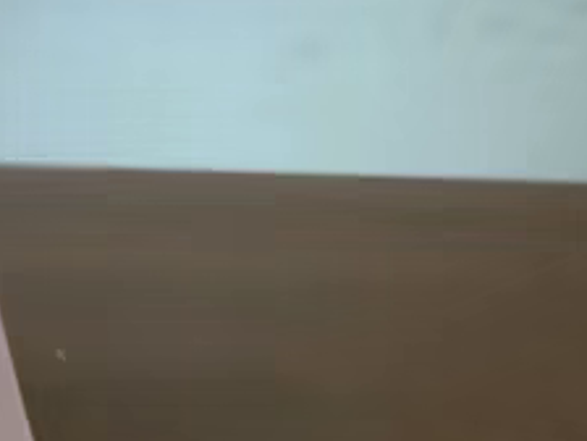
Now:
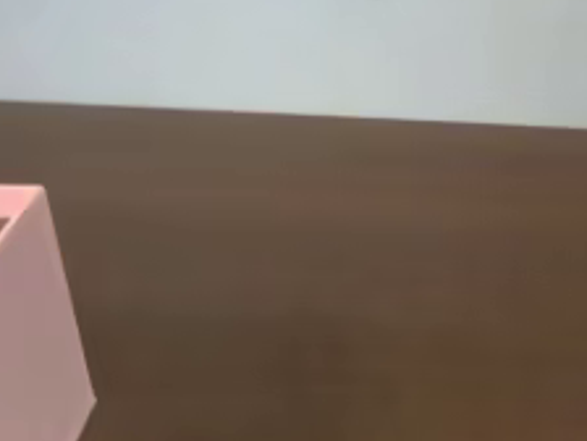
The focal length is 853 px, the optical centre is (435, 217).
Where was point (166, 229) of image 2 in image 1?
[115, 294]
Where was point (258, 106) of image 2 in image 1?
[207, 166]
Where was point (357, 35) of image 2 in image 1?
[304, 96]
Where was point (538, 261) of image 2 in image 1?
[482, 316]
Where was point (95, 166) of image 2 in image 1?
[44, 231]
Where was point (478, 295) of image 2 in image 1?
[424, 352]
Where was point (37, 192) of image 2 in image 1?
out of view
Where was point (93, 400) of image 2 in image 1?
out of view
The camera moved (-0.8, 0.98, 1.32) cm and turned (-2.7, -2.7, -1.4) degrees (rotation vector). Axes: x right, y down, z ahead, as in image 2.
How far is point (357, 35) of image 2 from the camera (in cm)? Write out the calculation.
Same point in image 1: (304, 96)
Lens distortion: small
Without the rotation = (304, 96) rotated by (2.7, 2.7, 1.4) degrees = (347, 53)
Disparity in y = 53 - 35 = 18 px
Pixels from centre = 53 - 217 = -164 px
Depth = (focal length * move down - pixels from centre * move ahead) / disparity = (853 * 0.98 - (-164) * 1.32) / 18 = (835.94 - (-216.48)) / 18 = 1052.42 / 18 = 58.5 cm
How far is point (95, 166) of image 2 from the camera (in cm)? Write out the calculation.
Same point in image 1: (44, 231)
Lens distortion: small
Without the rotation = (44, 231) rotated by (2.7, 2.7, 1.4) degrees = (92, 182)
Disparity in y = 182 - 166 = 16 px
Pixels from centre = 182 - 217 = -35 px
Depth = (focal length * move down - pixels from centre * move ahead) / disparity = (853 * 0.98 - (-35) * 1.32) / 16 = (835.94 - (-46.2)) / 16 = 882.14 / 16 = 55.1 cm
